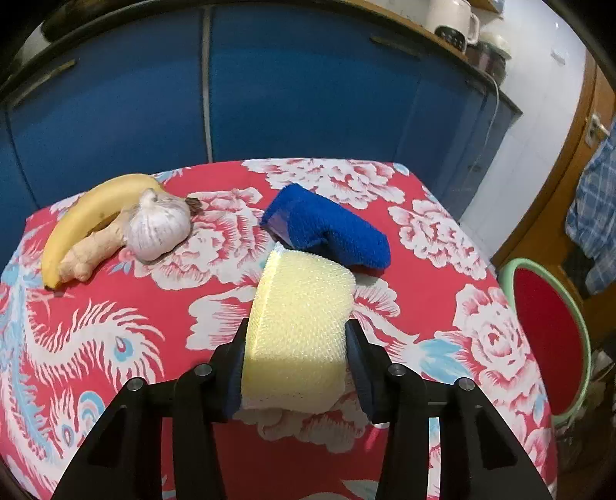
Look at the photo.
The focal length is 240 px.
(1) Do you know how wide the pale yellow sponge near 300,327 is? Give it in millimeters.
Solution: ~46 mm
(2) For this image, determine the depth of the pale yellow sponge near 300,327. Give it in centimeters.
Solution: ~10.5 cm
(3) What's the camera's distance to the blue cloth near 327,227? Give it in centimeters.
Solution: ~12.7 cm
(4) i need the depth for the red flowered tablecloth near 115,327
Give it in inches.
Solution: ~4.5 in
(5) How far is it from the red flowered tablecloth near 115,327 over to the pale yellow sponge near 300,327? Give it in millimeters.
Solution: ~121 mm
